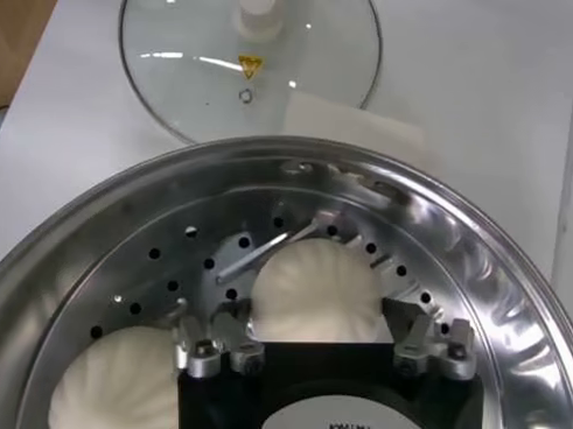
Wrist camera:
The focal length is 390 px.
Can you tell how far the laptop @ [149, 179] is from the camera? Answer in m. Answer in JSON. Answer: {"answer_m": null}
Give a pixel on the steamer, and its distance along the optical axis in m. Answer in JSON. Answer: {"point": [482, 268], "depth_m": 0.200}
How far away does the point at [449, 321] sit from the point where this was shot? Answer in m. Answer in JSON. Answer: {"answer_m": 0.240}
